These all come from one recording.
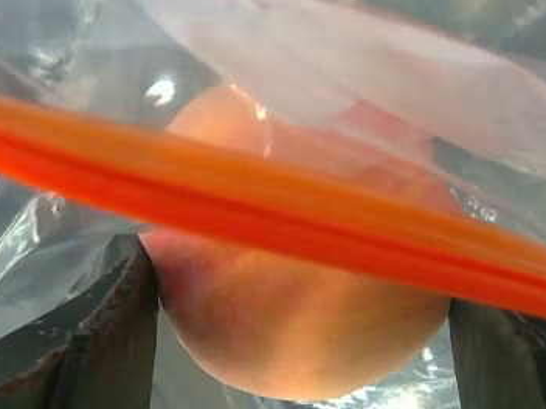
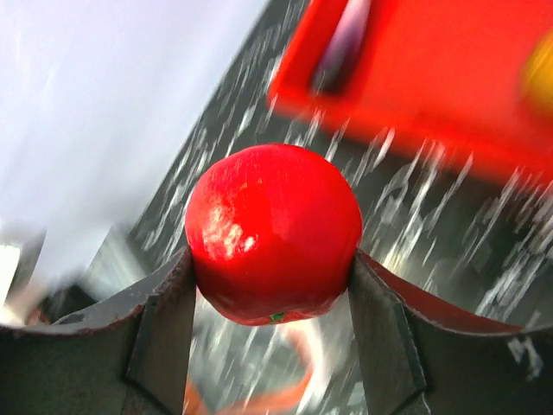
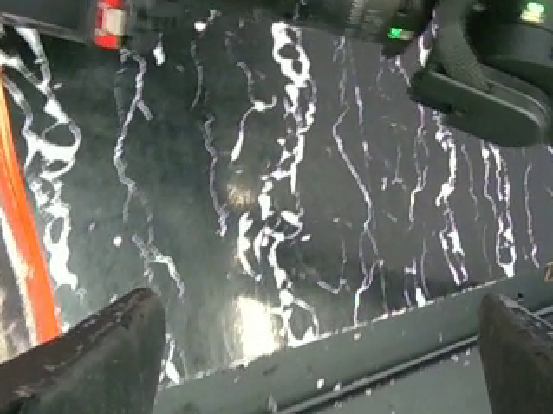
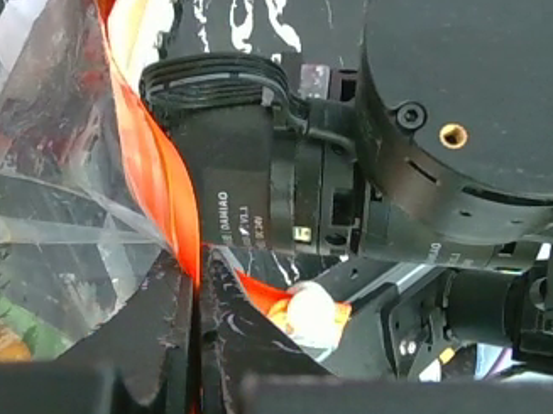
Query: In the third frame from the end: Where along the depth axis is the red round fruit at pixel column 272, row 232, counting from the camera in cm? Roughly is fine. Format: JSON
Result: {"value_cm": 11}
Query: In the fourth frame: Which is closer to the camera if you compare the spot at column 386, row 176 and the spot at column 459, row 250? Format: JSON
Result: {"value": "spot at column 386, row 176"}
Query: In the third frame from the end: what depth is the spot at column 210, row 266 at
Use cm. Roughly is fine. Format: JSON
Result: {"value_cm": 12}
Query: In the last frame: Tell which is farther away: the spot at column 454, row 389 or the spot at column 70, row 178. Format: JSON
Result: {"value": "spot at column 70, row 178"}
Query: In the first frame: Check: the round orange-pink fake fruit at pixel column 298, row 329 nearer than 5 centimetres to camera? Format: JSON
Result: {"value": false}
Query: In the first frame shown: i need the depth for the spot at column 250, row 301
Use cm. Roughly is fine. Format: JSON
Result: {"value_cm": 12}
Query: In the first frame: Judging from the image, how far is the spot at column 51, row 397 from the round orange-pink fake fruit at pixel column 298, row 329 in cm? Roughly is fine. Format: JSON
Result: {"value_cm": 6}
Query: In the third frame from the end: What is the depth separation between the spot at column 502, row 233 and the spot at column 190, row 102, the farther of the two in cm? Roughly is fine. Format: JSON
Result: {"value_cm": 33}
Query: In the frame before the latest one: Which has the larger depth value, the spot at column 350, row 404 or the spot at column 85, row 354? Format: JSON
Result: {"value": "spot at column 350, row 404"}
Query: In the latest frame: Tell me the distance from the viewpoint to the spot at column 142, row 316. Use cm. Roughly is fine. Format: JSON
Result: {"value_cm": 10}
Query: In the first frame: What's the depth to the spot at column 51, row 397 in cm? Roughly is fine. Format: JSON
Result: {"value_cm": 8}
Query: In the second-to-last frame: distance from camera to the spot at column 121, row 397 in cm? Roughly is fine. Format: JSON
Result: {"value_cm": 12}
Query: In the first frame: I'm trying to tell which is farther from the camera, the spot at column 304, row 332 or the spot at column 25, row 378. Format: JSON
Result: {"value": "spot at column 304, row 332"}
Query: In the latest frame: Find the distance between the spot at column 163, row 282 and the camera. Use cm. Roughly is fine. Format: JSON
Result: {"value_cm": 11}
